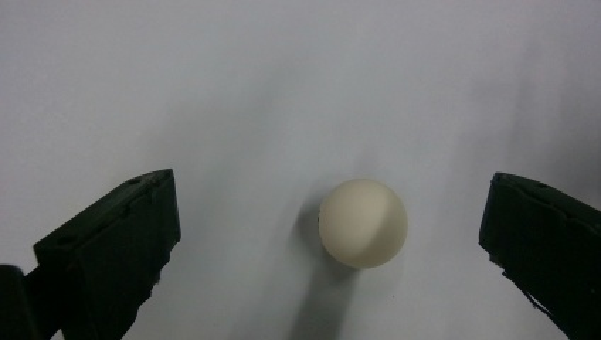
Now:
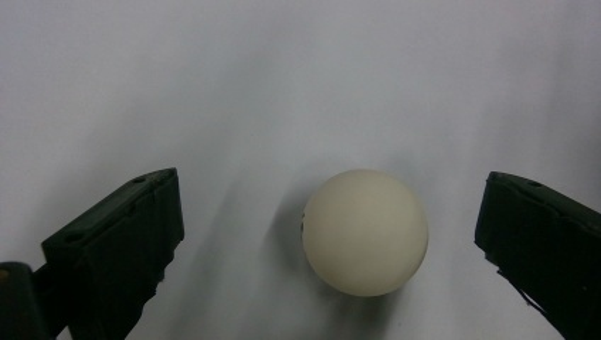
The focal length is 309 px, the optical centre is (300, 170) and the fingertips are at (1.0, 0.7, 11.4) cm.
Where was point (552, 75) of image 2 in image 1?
[515, 106]
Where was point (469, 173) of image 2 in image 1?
[448, 184]
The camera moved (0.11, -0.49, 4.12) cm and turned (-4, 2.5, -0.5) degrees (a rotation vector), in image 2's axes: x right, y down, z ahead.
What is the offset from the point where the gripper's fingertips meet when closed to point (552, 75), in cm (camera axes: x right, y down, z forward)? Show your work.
Match in image 1: (515, 106)
Lens distortion: small
Without the rotation = (515, 106) rotated by (4, -2.5, 0.5) degrees = (500, 87)
Shift in x = 500 - 552 = -52 px
Pixels from centre = 500 - 300 = 200 px
Depth = (focal length · move right - pixels from centre · move ahead) / shift = (309 · 0.11 - 200 · 4.12) / (-52) = (33.99 - 824) / (-52) = -790.01 / (-52) = 15.2 cm
Right of the camera = (x - centre x) · depth / focal length = (552 - 300) · 15.2 / 309 = 12.4 cm
Down from the camera = (y - centre y) · depth / focal length = (75 - 170) · 15.2 / 309 = -4.7 cm
From the fingertips = (right, down, depth) - fingertips = (12.4, -4.7, 15.2) - (1.0, 0.7, 11.4) = (11.4, -5.4, 3.8) cm
Between the fingers? no
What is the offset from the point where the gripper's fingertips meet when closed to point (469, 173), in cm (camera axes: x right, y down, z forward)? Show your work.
Match in image 1: (448, 184)
Lens distortion: small
Without the rotation = (448, 184) rotated by (4, -2.5, 0.5) degrees = (432, 164)
Shift in x = 432 - 469 = -37 px
Pixels from centre = 432 - 300 = 132 px
Depth = (focal length · move right - pixels from centre · move ahead) / shift = (309 · 0.11 - 132 · 4.12) / (-37) = (33.99 - 543.84) / (-37) = -509.85 / (-37) = 13.8 cm
Right of the camera = (x - centre x) · depth / focal length = (469 - 300) · 13.8 / 309 = 7.5 cm
Down from the camera = (y - centre y) · depth / focal length = (173 - 170) · 13.8 / 309 = 0.1 cm
From the fingertips = (right, down, depth) - fingertips = (7.5, 0.1, 13.8) - (1.0, 0.7, 11.4) = (6.5, -0.6, 2.4) cm
Between the fingers? no
